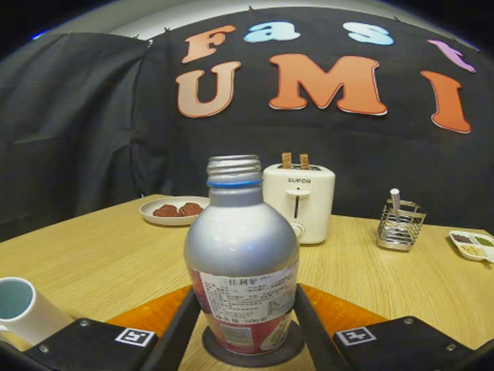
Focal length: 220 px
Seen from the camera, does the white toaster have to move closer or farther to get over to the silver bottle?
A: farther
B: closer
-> B
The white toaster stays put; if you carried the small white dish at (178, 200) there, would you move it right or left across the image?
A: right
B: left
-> A
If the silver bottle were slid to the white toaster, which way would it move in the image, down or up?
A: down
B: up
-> B
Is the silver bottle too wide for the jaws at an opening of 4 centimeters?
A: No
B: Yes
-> B
